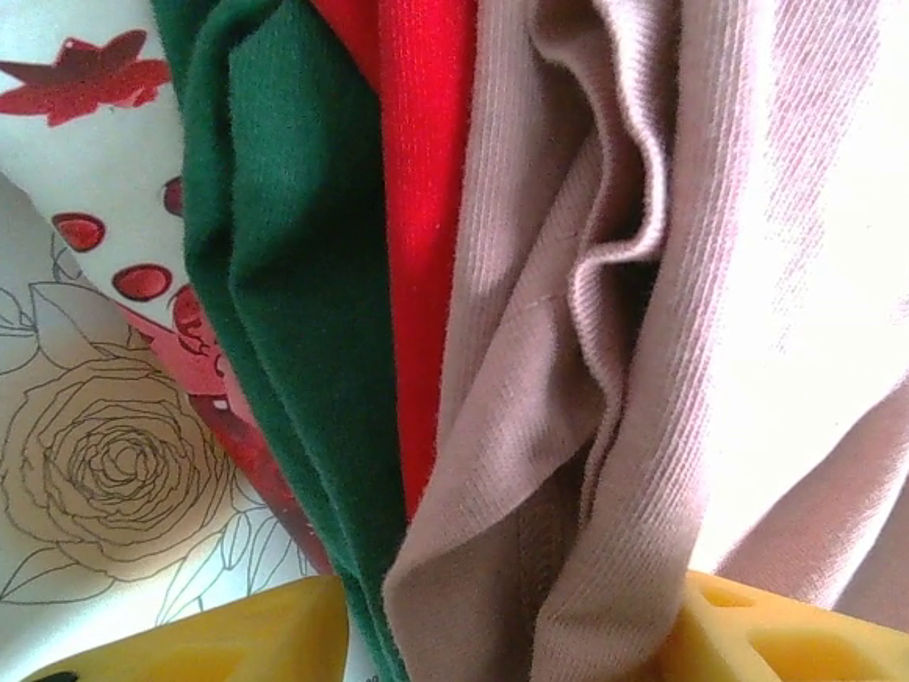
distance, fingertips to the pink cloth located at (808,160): 73 millimeters
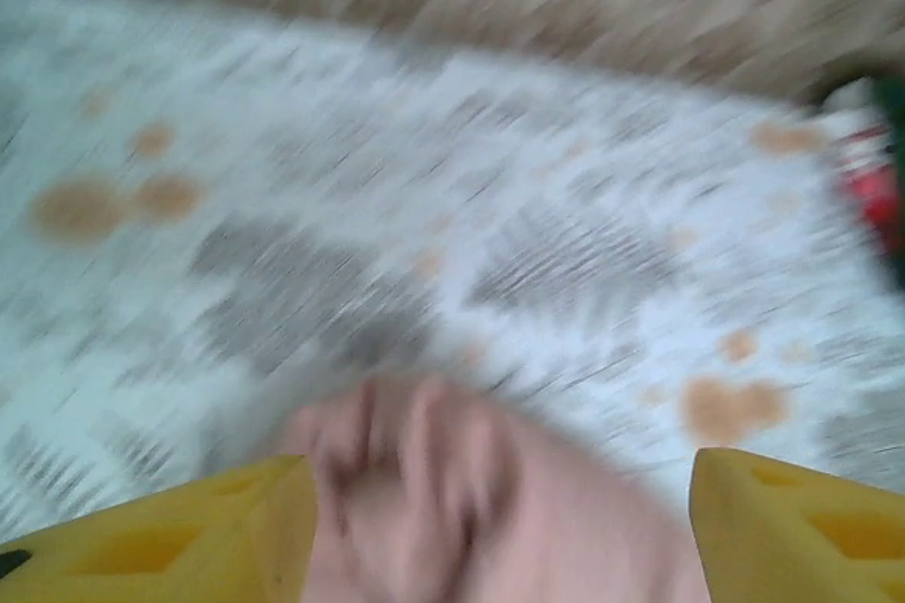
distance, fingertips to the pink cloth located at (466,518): 129 millimeters
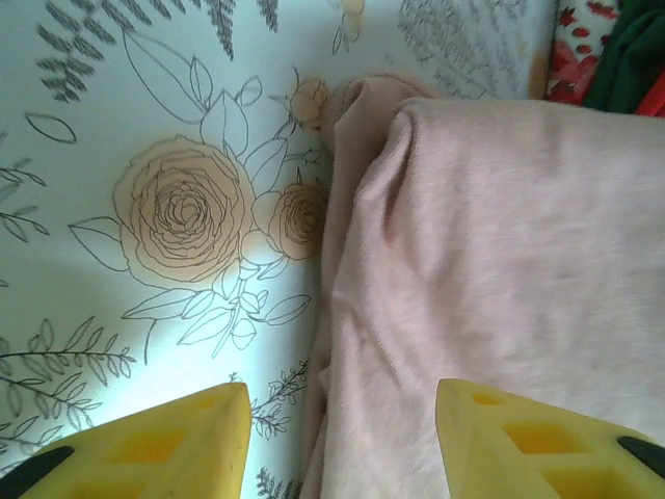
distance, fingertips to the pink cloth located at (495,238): 67 millimeters
